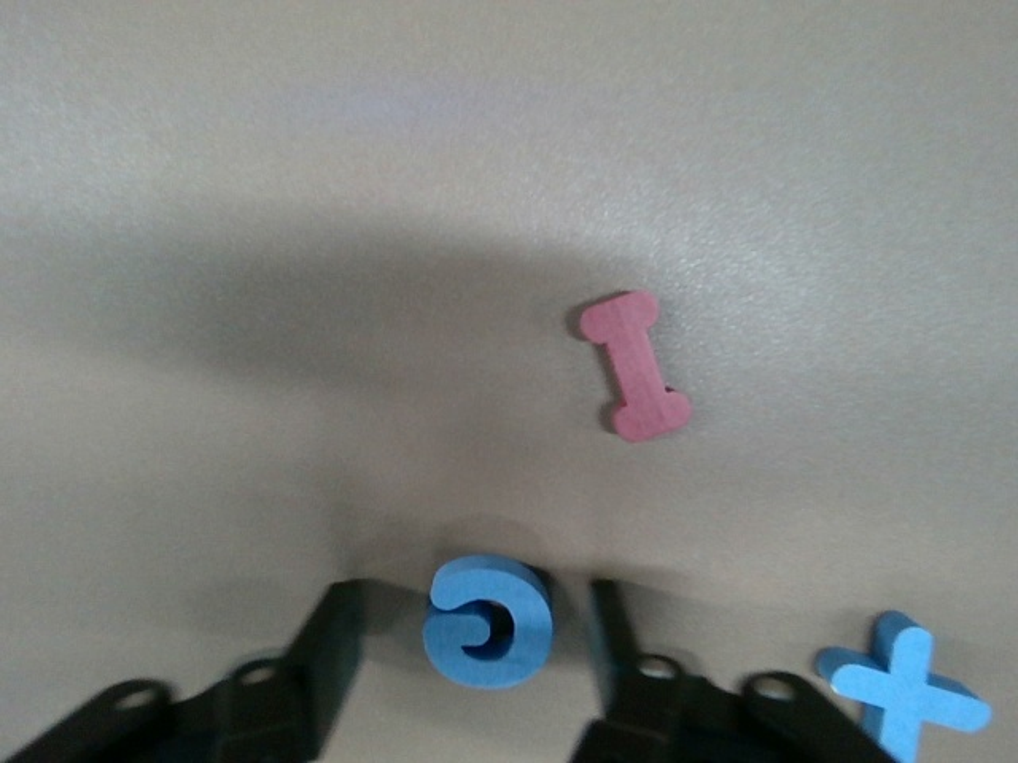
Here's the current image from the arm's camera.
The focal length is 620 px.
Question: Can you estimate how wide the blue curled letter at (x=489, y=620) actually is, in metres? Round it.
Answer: The breadth of the blue curled letter at (x=489, y=620) is about 0.03 metres.

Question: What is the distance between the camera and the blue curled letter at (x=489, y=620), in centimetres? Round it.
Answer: The z-distance from the camera to the blue curled letter at (x=489, y=620) is 15 centimetres.

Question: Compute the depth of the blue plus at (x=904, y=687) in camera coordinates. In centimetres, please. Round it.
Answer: Looking through the camera, the blue plus at (x=904, y=687) is about 14 centimetres away.

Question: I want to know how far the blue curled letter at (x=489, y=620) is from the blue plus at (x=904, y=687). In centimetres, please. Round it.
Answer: The blue curled letter at (x=489, y=620) and the blue plus at (x=904, y=687) sit about 10 centimetres from each other.

